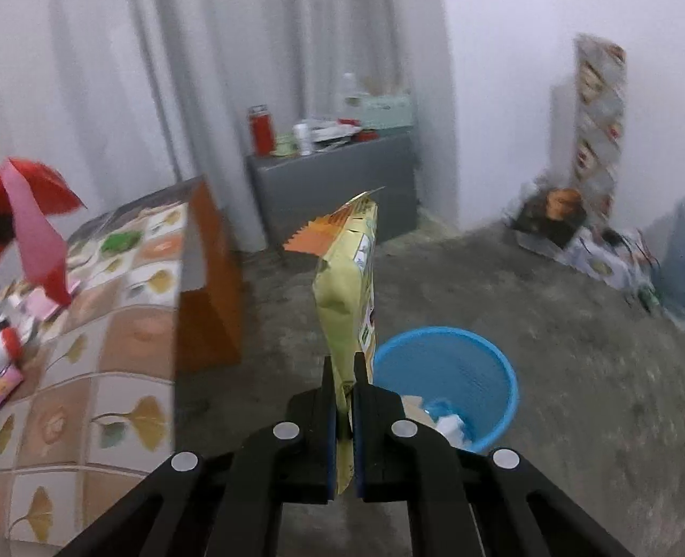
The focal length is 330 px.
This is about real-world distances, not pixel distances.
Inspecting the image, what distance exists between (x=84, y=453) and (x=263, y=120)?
1174 mm

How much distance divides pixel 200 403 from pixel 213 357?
135 mm

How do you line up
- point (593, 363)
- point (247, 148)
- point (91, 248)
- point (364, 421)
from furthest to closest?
point (247, 148), point (593, 363), point (91, 248), point (364, 421)

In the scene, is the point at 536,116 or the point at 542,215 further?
the point at 536,116

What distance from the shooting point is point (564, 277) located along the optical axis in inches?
37.06

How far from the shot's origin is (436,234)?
128.4 centimetres

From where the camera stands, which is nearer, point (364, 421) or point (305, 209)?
point (364, 421)

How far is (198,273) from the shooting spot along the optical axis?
661 mm

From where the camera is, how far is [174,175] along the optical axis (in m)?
1.018

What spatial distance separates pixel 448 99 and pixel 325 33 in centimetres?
57.4

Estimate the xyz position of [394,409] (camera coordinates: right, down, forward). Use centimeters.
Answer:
(1.4, 3.5, 8.3)

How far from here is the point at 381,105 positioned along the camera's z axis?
1.068 m

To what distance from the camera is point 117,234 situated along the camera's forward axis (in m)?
0.482

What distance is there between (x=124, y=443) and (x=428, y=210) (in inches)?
53.70

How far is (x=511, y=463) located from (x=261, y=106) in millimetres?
1292

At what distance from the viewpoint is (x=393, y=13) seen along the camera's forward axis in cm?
102.5

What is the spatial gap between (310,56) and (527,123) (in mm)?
933

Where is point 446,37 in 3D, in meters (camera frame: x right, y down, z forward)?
(0.350, -0.818, 0.852)

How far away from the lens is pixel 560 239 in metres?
0.923

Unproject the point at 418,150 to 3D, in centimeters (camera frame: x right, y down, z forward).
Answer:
(31.2, -53.1, 126.8)

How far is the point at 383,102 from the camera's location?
1.062 metres

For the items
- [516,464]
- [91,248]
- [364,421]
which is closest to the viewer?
[516,464]

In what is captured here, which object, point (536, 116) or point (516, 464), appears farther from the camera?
point (536, 116)
